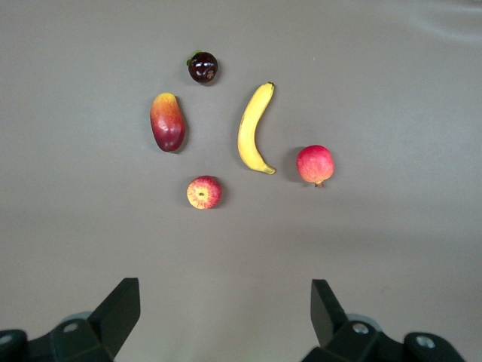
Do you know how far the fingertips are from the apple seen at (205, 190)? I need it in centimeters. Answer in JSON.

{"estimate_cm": 43.4}

